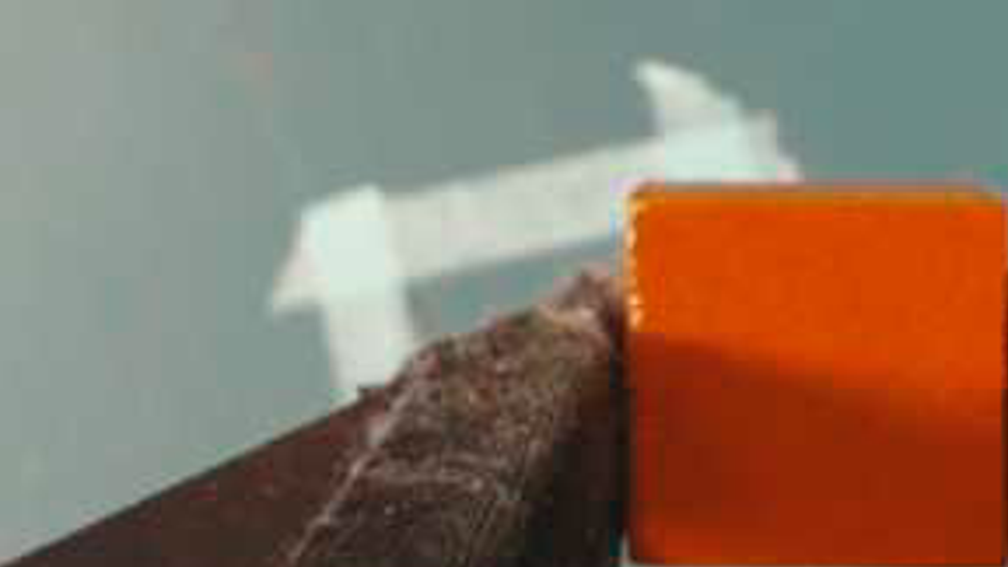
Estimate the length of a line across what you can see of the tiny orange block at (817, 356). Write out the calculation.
True size ≈ 2.2 cm
Opposite edges: (817, 187), (817, 565)
Size in the image = 565 - 187 = 378 px
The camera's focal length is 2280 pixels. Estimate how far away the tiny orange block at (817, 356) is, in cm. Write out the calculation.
Distance = focal length · true size / size in the image = 2280 · 2.2 / 378 = 13.3 cm
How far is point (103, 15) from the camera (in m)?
0.279
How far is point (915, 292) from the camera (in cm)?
13.3
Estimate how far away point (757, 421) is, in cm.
13.5
